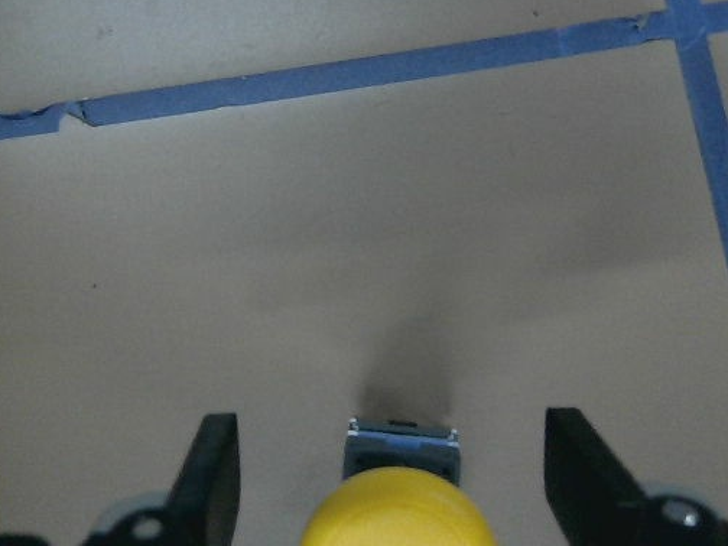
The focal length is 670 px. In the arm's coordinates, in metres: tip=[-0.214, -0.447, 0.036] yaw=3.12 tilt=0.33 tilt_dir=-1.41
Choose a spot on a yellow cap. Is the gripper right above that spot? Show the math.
Yellow cap: pixel (397, 514)
Where the gripper would land: (389, 431)
Offset right in the picture ≈ 0.001 m
Offset up in the picture ≈ -0.010 m
Picture right, in the arm's axes = (cos(yaw), sin(yaw)) = (cos(3.12), sin(3.12)) = (-1.000, 0.022)
Picture up, in the arm's axes = (-sin(yaw), cos(yaw)) = (-0.022, -1.000)
Move = offset right × picture right + offset up × picture up = 0.001 × (-1.000, 0.022) + (-0.010) × (-0.022, -1.000) = (-0.001, 0.010) m
Target = tip + move = (-0.214, -0.447) + (-0.001, 0.010) = (-0.215, -0.437) m
Length of the move = √((-0.001)² + 0.010²) = 0.010 m
Lined up (within 0.02 m)? 0.010 < 0.02, so yes
